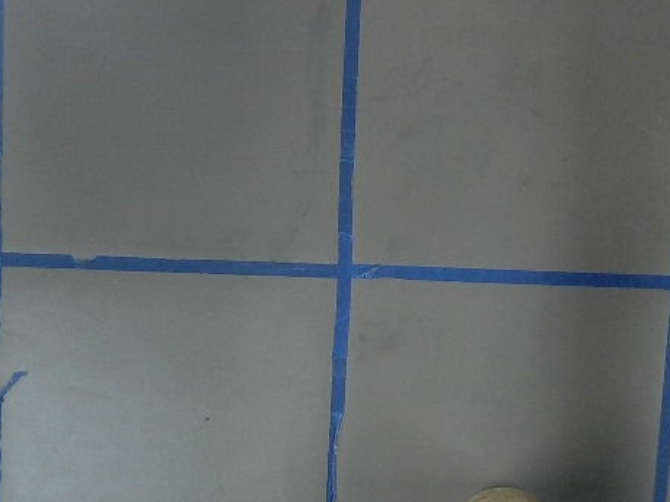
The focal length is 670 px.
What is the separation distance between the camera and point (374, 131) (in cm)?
46.4

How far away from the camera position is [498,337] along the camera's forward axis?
471mm

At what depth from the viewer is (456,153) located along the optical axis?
46.5 centimetres

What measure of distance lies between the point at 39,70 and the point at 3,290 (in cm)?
15.4

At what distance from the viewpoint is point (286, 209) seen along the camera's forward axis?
1.530 ft

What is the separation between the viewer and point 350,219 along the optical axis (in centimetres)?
46.7

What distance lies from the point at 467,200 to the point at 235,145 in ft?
0.54

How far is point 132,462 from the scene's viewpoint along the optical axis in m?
0.47

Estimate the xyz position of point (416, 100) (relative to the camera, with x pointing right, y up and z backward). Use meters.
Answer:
(0.056, 0.103, -0.463)

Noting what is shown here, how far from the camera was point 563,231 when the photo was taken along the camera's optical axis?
18.41 inches

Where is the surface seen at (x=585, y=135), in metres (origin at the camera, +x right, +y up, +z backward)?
(0.172, 0.079, -0.465)

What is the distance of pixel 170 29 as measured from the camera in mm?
461

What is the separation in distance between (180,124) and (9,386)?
0.727 feet

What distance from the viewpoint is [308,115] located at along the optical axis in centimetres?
46.3

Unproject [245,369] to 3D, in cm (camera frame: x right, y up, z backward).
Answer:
(-6.3, -8.4, -47.1)

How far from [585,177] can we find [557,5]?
11.8cm

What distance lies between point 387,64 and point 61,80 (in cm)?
22.3

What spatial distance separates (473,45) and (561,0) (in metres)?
0.07
